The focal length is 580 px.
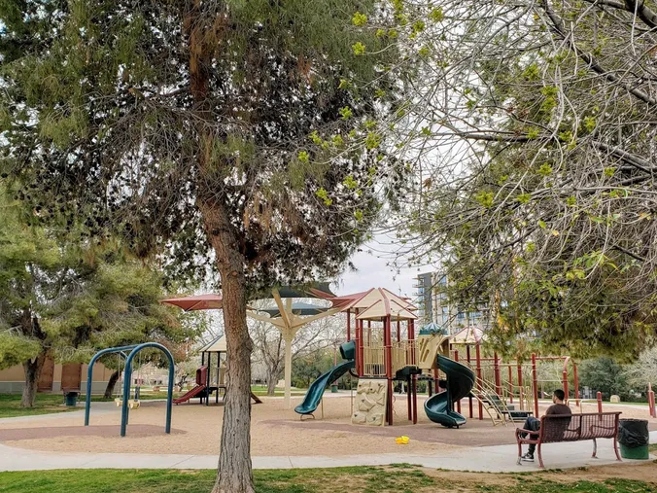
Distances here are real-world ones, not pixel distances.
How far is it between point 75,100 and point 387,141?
11.4ft

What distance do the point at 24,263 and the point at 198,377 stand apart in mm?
9033

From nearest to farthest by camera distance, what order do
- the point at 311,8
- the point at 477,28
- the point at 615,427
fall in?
the point at 477,28 → the point at 311,8 → the point at 615,427

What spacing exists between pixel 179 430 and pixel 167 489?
8.02 metres

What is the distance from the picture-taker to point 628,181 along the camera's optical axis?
15.6 feet

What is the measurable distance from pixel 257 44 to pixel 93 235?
326 cm

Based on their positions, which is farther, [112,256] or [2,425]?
[112,256]

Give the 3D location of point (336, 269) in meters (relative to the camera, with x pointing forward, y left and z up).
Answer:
(8.63, -0.12, -0.35)

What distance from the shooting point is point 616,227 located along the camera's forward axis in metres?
5.78

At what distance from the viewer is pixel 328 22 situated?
6.32 meters

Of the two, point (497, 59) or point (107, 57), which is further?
point (107, 57)

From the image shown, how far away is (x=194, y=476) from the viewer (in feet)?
26.7

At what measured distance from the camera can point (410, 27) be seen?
14.3ft

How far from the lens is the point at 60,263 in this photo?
2186 centimetres

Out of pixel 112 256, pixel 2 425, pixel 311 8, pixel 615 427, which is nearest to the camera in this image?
pixel 311 8

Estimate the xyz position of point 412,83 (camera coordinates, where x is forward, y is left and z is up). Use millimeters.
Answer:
(5226, -757, 1469)

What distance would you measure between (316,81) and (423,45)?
262 centimetres

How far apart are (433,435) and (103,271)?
14.1 meters

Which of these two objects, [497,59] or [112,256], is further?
[112,256]

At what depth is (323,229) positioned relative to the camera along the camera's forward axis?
7.14m

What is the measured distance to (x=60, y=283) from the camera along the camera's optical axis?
895 inches

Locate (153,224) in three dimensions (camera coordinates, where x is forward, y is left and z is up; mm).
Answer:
(7885, 2396, 304)

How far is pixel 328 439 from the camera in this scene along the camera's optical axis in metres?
13.3
